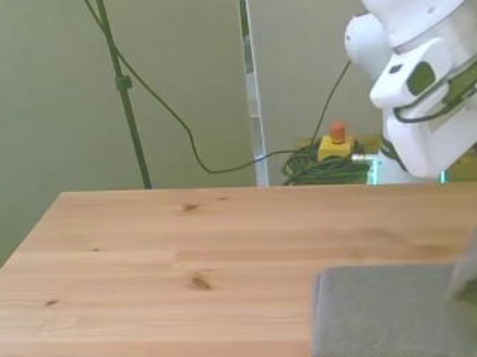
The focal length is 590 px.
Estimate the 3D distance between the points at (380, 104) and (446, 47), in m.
0.082
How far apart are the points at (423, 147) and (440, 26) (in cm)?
11.3
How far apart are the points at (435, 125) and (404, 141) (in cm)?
3.7
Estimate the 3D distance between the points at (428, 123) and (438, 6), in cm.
10.8
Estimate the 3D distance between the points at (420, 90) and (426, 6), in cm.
7.5
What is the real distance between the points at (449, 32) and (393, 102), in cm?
8.1
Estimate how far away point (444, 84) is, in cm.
57.4
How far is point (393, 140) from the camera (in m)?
0.601
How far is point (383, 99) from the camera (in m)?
0.581
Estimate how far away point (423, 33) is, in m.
0.562
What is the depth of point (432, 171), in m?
0.591
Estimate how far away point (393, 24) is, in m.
0.566
